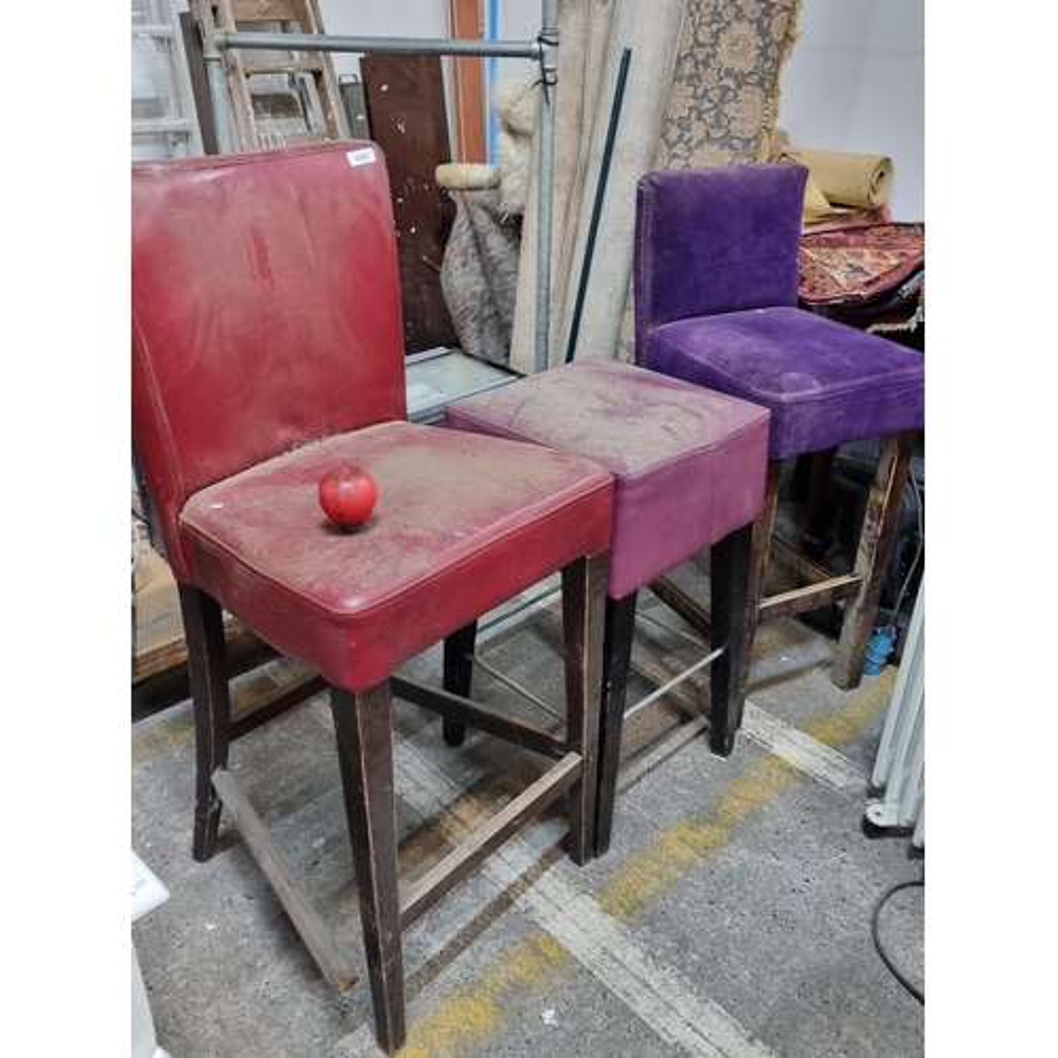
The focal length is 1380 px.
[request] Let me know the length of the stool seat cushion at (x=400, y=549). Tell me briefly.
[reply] I'd say 0.53 m.
